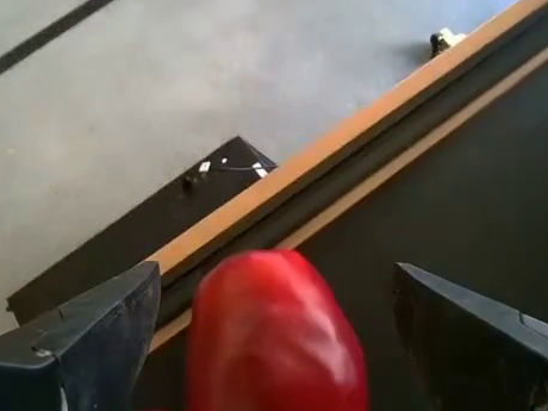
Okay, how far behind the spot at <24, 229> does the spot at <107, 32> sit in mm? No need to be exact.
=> 218 millimeters
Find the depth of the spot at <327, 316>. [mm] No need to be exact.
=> 141 millimeters
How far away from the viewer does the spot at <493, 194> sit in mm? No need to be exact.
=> 217 millimeters
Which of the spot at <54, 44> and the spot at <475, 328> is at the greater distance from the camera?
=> the spot at <54, 44>
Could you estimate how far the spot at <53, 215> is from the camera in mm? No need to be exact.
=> 1156 millimeters
